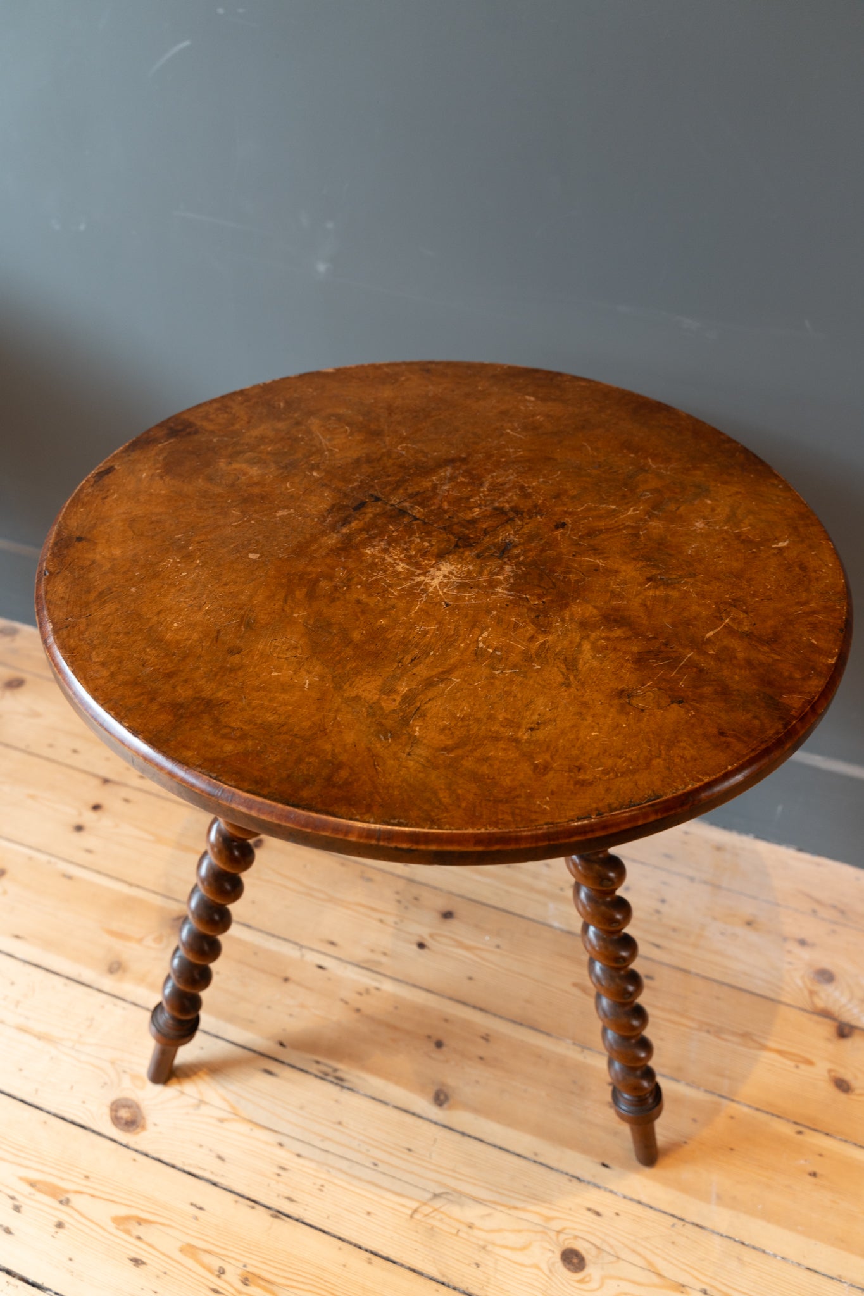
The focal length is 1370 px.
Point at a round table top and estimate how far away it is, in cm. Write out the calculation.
Position in the image: (444, 609)
Opposite edges: (37, 597), (846, 629)
Span in pixels = √((846 − 37)² + (629 − 597)²) = 810 px
Physical span ≈ 58.8 cm
Depth = focal length × physical span / span in pixels = 1370 × 58.8 / 810 = 99.5 cm
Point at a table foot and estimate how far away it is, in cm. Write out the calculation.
Position in the image: (618, 995)
Opposite edges: (592, 853), (649, 1164)
Span in pixels = √((649 − 592)² + (1164 − 853)²) = 316 px
Physical span ≈ 26.2 cm
Depth = focal length × physical span / span in pixels = 1370 × 26.2 / 316 = 113.6 cm
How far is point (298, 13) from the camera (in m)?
1.264
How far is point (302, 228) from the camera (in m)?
1.384
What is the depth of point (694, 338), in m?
1.308
